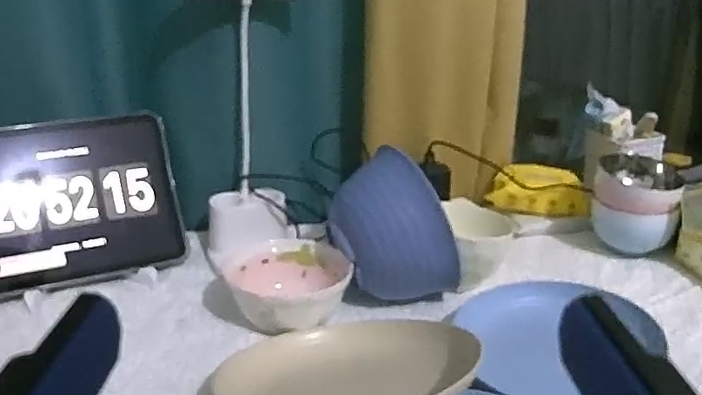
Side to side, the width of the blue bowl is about 9.6 cm.
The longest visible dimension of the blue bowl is 13.8 cm.
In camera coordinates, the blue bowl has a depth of 46.8 cm.
